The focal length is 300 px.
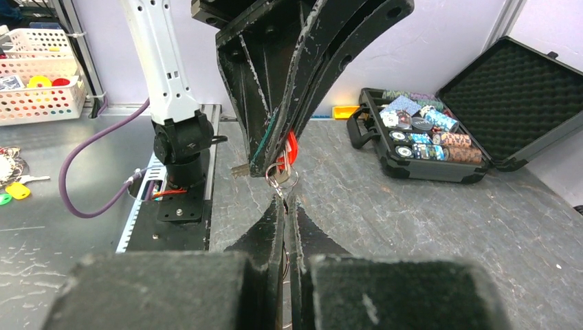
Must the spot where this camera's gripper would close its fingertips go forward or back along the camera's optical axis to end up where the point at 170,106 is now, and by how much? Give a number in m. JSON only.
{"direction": "forward", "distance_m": 0.279}

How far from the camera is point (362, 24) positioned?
13.9 cm

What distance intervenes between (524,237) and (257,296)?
2.080ft

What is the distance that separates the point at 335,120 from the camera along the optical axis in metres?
0.79

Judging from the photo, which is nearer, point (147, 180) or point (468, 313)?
point (468, 313)

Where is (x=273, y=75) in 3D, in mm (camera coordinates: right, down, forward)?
(-9, -49, 162)

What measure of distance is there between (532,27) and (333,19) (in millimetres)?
816

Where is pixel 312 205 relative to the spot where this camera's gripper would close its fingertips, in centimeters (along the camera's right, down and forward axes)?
(4.2, 5.5, 38.7)

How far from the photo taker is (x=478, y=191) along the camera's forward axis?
60.1 centimetres

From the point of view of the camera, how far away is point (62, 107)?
2.165ft

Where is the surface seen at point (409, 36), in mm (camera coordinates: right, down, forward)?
(303, -329, 749)

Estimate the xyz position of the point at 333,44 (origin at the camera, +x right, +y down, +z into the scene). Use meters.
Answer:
(0.021, -0.058, 0.142)

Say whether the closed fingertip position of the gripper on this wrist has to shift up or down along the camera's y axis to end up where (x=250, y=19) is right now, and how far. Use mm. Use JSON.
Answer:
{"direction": "up", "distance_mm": 92}

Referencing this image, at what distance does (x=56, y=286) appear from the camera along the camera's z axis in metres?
0.38

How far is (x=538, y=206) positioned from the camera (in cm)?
58.0

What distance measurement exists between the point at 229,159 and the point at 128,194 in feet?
0.65

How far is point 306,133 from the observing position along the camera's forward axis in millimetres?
722

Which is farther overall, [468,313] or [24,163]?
[24,163]

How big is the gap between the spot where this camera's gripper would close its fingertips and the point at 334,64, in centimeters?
7.3

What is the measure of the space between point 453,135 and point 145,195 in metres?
0.63

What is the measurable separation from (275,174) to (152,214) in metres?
0.39

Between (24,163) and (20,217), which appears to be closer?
(20,217)

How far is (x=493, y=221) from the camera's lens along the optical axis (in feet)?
1.77

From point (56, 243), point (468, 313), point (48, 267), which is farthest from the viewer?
point (56, 243)

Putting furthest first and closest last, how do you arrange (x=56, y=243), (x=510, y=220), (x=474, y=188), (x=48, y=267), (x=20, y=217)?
(x=474, y=188) > (x=510, y=220) > (x=20, y=217) > (x=56, y=243) > (x=48, y=267)

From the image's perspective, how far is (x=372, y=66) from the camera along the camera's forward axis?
791mm

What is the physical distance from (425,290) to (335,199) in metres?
0.53
